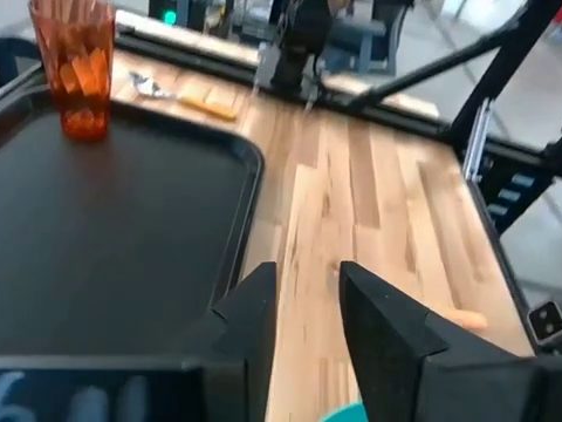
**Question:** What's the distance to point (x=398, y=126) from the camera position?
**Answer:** 77.0 centimeters.

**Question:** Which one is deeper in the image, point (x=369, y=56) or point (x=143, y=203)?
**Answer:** Point (x=369, y=56).

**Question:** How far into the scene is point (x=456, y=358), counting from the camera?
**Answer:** 5.7 centimeters.

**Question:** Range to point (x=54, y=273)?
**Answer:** 36.8 centimeters.

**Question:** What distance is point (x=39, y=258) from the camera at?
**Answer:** 37.5 centimeters.

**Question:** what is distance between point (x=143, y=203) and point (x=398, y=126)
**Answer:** 53.4 centimeters.

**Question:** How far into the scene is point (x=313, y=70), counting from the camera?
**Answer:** 74.2 centimeters.

